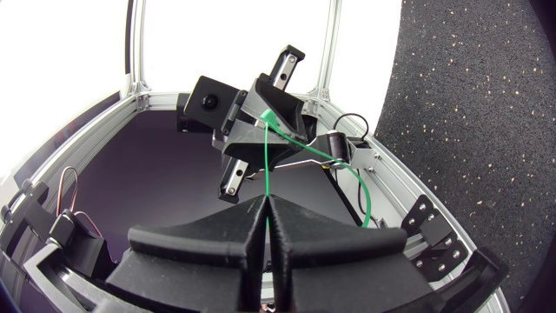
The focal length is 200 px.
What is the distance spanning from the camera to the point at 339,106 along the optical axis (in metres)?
0.669

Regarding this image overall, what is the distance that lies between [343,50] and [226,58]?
433 mm

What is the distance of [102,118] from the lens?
16.04 inches

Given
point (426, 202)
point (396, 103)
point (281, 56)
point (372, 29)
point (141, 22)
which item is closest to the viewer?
point (281, 56)

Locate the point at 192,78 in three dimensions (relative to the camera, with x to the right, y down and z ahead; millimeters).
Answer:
(-299, -262, 691)

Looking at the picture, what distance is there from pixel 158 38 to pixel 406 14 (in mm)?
798

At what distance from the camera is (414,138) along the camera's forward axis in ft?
1.084

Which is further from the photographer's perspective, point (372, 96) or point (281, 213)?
point (372, 96)

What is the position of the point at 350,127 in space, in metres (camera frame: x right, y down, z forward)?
(0.239, -0.057, 0.551)

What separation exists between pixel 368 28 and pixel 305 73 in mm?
336

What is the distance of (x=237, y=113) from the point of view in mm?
182

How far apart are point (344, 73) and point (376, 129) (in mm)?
269

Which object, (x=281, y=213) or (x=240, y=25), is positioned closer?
(x=281, y=213)

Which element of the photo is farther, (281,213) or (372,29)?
(372,29)

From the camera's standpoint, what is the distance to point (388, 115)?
41.0 centimetres

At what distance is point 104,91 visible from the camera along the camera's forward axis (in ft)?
1.490

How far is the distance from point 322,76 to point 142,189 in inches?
32.81

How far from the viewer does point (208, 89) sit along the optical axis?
0.184 metres

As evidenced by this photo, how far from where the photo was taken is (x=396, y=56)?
36.0 cm

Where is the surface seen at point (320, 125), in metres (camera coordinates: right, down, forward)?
(0.210, -0.088, 0.805)

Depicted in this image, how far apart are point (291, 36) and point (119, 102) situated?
26.54 inches

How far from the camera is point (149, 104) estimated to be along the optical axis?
66.7 centimetres

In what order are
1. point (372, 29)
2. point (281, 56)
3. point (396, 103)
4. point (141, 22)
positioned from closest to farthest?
point (281, 56), point (396, 103), point (372, 29), point (141, 22)
